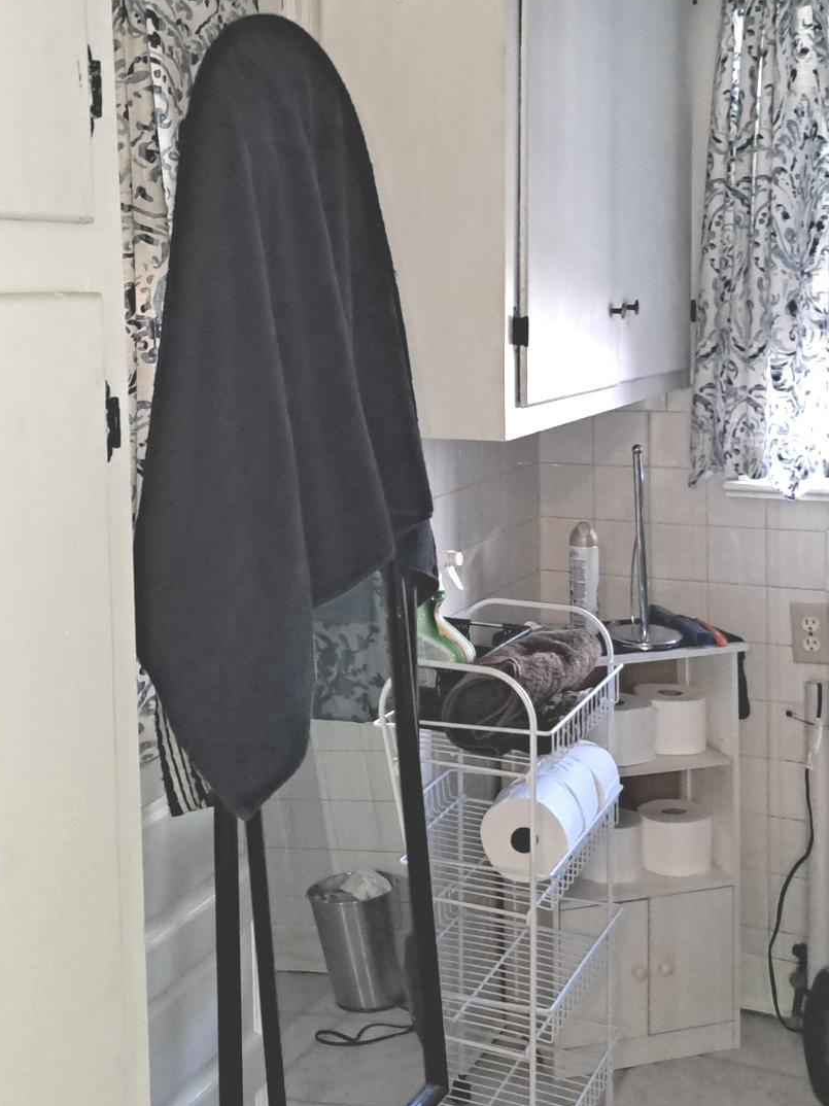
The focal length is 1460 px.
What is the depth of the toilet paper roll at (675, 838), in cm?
273.6
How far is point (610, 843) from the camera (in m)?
2.639
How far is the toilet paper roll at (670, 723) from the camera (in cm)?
273.6
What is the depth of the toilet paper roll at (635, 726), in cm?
265.7
